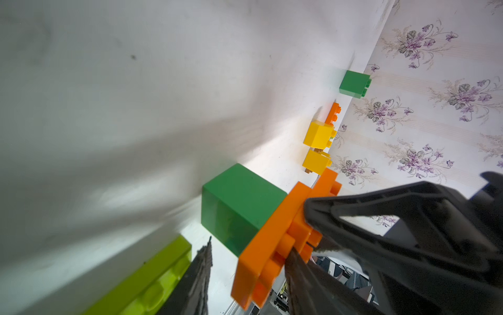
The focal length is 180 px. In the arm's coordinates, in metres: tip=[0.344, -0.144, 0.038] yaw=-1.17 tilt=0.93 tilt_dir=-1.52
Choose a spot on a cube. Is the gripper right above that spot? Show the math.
Cube: pixel (239, 204)
Spot straight below the gripper: (224, 233)
Gap right in the image ≈ 0.011 m
Gap up in the image ≈ 0.017 m
Image right, in the arm's axes = (cos(yaw), sin(yaw)) = (cos(-1.17), sin(-1.17)) = (0.390, -0.921)
Image up, in the arm's axes = (-sin(yaw), cos(yaw)) = (0.921, 0.390)
Move = gap right × image right + gap up × image up = 0.011 × (0.390, -0.921) + 0.017 × (0.921, 0.390) = (0.020, -0.004) m
New position = tip + move = (0.344, -0.144) + (0.020, -0.004) = (0.364, -0.148) m
Distance to move = √(0.020² + (-0.004)²) = 0.02040 m
Lined up (within 0.02 m)? 0.02040 ≥ 0.02, so no
